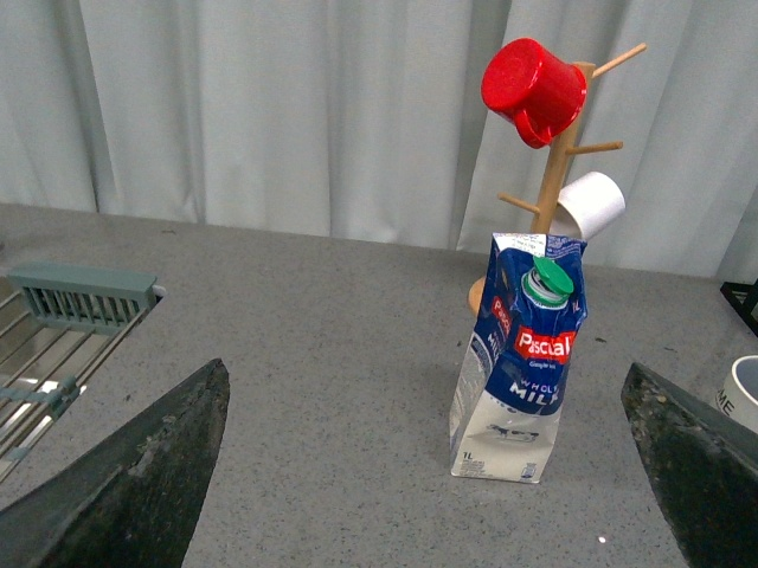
[request] The red mug at (538, 91) is the goal: which vertical direction on screen gets the cup at (590, 201) there?
[reply] up
[request] Right or left: which way would the red mug at (538, 91) need to move to be horizontally centred in the frame?
[reply] left
